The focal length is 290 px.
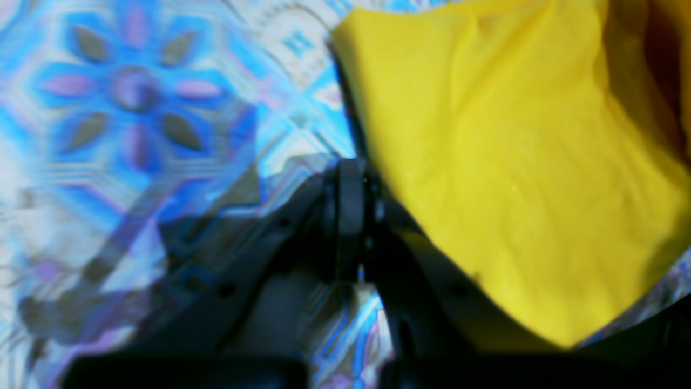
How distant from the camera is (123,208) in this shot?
0.112 m

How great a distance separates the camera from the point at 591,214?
183 millimetres

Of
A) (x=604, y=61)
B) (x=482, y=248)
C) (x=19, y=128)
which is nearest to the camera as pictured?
(x=19, y=128)

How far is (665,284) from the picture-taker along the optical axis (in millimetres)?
198

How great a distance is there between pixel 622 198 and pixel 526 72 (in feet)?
0.352

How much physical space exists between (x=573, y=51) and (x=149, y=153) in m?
0.235

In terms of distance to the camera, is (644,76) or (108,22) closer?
(108,22)

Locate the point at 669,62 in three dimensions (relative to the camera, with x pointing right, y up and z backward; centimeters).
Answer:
(21.1, 9.0, -19.0)

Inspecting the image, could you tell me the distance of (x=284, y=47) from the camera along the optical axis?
0.425 feet

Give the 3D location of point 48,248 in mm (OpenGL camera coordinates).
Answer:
(-111, -19, -106)

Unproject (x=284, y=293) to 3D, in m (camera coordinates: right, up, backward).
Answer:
(-0.018, -0.026, -0.080)

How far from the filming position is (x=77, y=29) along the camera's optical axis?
0.351ft

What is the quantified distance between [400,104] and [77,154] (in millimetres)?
128

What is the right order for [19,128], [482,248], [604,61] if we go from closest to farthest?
[19,128], [482,248], [604,61]

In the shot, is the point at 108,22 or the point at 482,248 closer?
the point at 108,22

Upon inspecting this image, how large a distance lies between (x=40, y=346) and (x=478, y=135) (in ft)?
0.695

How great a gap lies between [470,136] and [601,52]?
116 mm

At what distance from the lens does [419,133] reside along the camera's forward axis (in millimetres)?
130

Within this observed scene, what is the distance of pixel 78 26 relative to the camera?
10.7cm

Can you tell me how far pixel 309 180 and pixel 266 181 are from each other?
1.9cm

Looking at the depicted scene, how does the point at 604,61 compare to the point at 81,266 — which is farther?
the point at 604,61

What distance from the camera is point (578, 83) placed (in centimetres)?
18.2

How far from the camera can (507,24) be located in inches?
6.31
